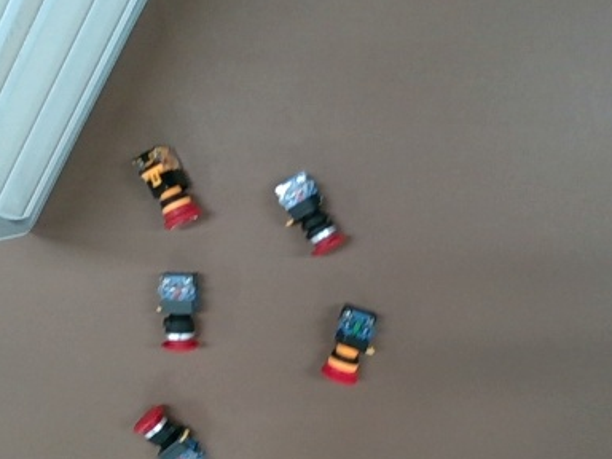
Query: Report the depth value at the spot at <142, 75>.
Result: Somewhere near 24.1 inches.
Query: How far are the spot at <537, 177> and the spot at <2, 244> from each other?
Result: Somewhere around 21.3 inches.
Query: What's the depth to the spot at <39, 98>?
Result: The camera is 20.6 inches from the spot at <39, 98>.
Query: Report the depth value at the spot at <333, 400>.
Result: Roughly 25.0 inches from the viewpoint.
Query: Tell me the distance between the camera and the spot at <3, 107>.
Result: It's about 18.7 inches away.
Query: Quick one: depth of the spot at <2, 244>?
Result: 24.8 inches.
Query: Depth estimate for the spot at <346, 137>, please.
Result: Around 24.1 inches.
